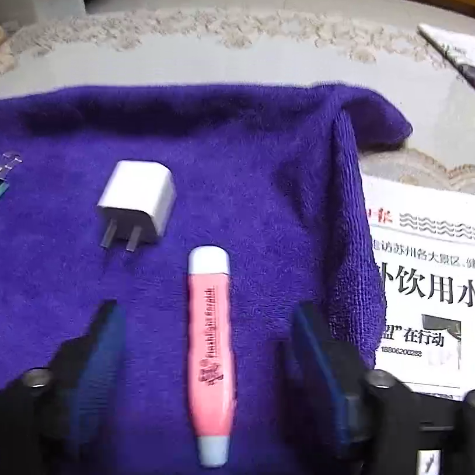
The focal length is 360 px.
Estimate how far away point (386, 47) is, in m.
0.279
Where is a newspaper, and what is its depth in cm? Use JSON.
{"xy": [461, 262], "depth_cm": 14.8}
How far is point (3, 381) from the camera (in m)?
0.132
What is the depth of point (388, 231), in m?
0.163
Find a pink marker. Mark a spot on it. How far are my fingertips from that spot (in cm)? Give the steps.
Where the fingertips would meet: at (210, 316), depth ≈ 12.9 cm
Pink marker: at (212, 396), depth ≈ 11.4 cm
Forward = object depth - fingertip depth = 11.4 - 12.9 = -1.5 cm
Right of the fingertips ≈ 0.0 cm
Down from the fingertips ≈ 2.5 cm
Distance = sqrt(forward^2 + right^2 + down^2) = sqrt((-1.5)^2 + 0.0^2 + 2.5^2) = 2.9 cm
